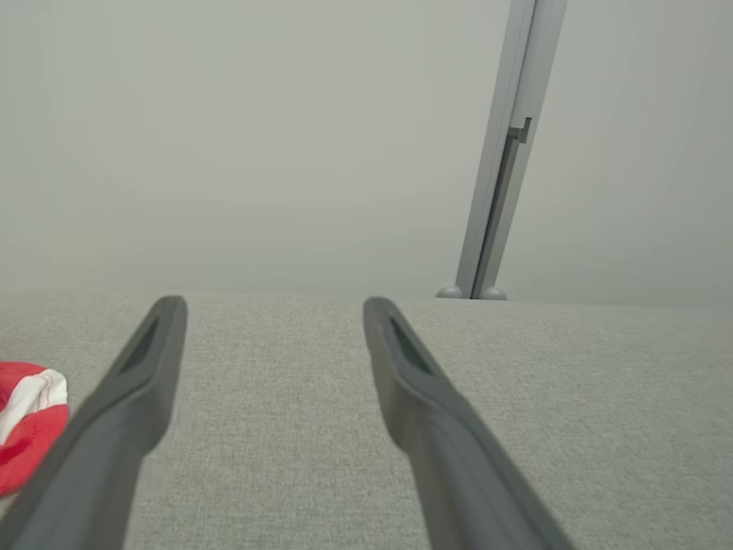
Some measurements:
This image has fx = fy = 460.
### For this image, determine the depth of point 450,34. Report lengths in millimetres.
614

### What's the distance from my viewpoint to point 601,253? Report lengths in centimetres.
77.4

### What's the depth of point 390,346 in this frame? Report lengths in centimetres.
8.7

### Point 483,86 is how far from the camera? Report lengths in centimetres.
64.6

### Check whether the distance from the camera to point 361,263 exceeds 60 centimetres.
yes

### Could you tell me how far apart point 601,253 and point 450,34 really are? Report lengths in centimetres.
40.6

